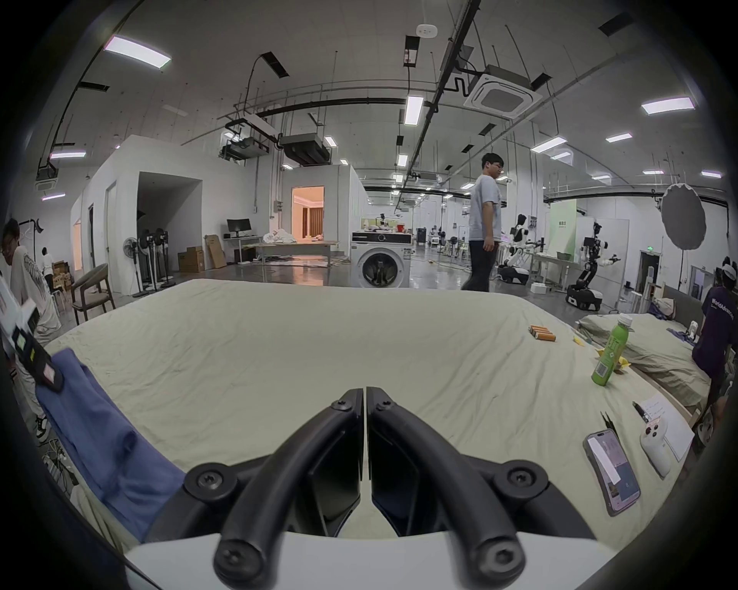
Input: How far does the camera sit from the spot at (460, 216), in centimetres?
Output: approximately 734.6 centimetres
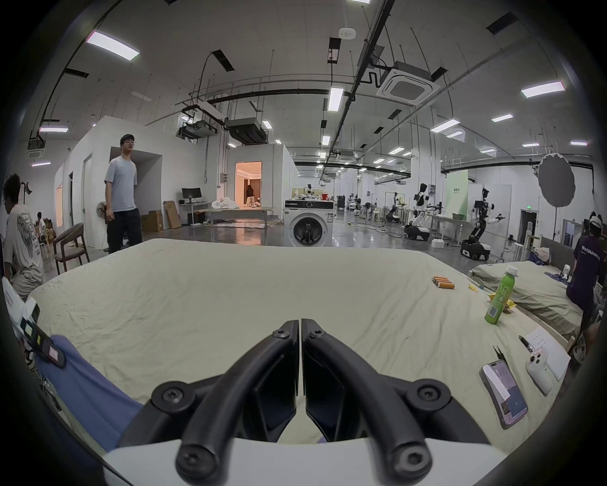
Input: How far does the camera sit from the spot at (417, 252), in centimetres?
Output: approximately 101.8 centimetres
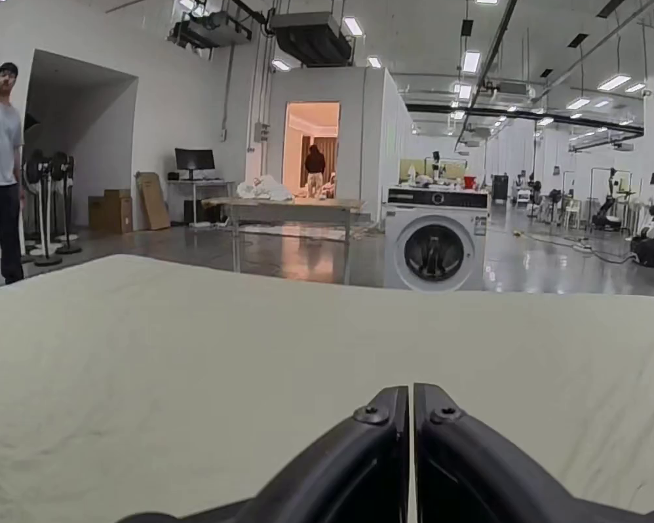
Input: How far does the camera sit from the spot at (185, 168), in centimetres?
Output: approximately 581.2 centimetres
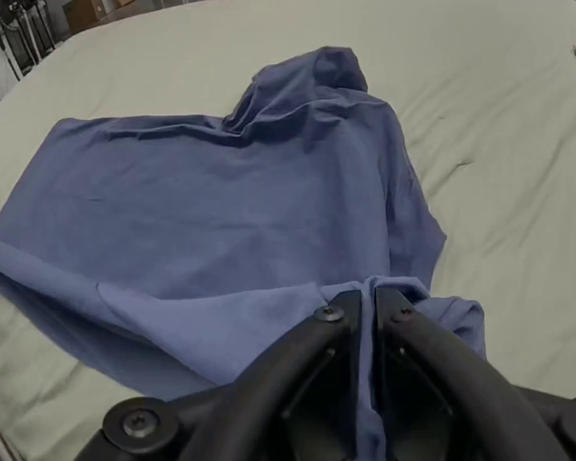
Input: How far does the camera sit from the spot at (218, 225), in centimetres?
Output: approximately 30.1 centimetres
